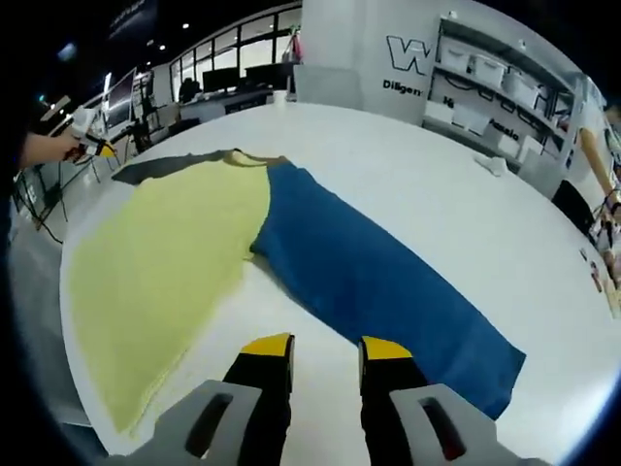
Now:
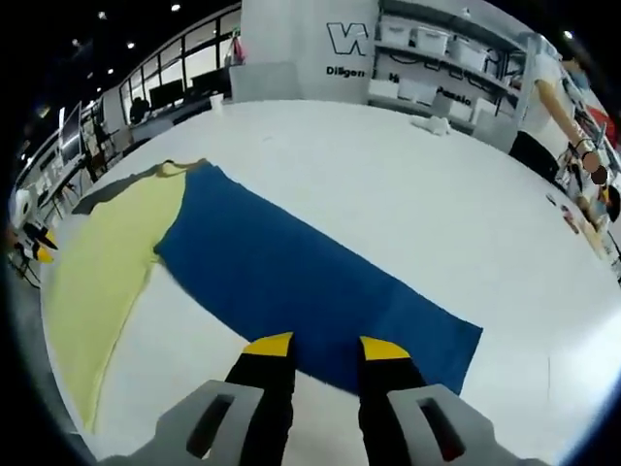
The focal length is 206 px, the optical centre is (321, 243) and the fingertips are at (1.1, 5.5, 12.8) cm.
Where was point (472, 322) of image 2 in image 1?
[518, 348]
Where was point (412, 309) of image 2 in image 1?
[483, 335]
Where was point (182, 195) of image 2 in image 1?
[269, 191]
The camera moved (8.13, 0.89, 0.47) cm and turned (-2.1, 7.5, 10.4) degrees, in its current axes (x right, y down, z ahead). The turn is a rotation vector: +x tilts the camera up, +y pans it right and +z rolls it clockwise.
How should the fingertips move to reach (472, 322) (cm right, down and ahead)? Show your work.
In image 1: (518, 348)
Lens distortion: too large to triangulate
Depth by eye ≈ 13.3 cm
Right of the camera ≈ 13.0 cm
Down from the camera ≈ 6.9 cm
From the fingertips = (right, down, depth) - fingertips = (13.0, 6.9, 13.3) - (1.1, 5.5, 12.8) = (11.9, 1.4, 0.5) cm
Would closing now pinch that exact spot? no
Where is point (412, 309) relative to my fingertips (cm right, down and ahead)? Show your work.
In image 1: (483, 335)
Lens distortion: too large to triangulate
Depth by eye ≈ 14.3 cm
Right of the camera ≈ 7.1 cm
Down from the camera ≈ 5.1 cm
From the fingertips = (right, down, depth) - fingertips = (7.1, 5.1, 14.3) - (1.1, 5.5, 12.8) = (6.0, -0.4, 1.5) cm
Would closing now pinch that exact spot? no
